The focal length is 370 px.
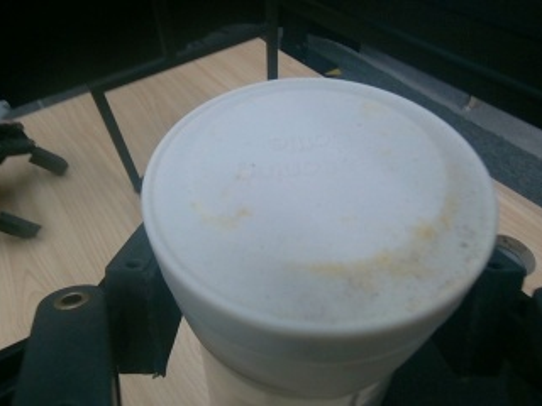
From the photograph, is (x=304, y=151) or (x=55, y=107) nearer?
(x=304, y=151)

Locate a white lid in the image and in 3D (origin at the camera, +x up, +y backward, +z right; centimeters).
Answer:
(317, 203), at (0.0, -6.4, 0.8)

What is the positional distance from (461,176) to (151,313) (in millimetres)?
65

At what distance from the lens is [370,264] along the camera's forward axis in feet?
0.186

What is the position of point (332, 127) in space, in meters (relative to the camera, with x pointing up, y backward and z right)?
(0.016, -0.077, 0.013)

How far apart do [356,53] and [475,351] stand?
180.9 cm

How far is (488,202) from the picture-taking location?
2.55 inches

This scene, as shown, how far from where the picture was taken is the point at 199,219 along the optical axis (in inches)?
2.44

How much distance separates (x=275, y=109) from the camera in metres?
0.081

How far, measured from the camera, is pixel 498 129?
1.410m

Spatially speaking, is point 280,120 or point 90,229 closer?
point 280,120

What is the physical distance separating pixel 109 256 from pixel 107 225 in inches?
1.56

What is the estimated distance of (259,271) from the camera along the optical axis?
5.6 centimetres

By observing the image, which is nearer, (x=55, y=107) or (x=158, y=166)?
(x=158, y=166)

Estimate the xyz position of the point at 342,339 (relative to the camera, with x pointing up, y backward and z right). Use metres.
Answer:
(-0.019, -0.051, 0.010)

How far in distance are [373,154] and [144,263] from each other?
0.050 meters

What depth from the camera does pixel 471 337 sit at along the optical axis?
0.075 m

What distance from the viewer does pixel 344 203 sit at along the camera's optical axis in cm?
6.4
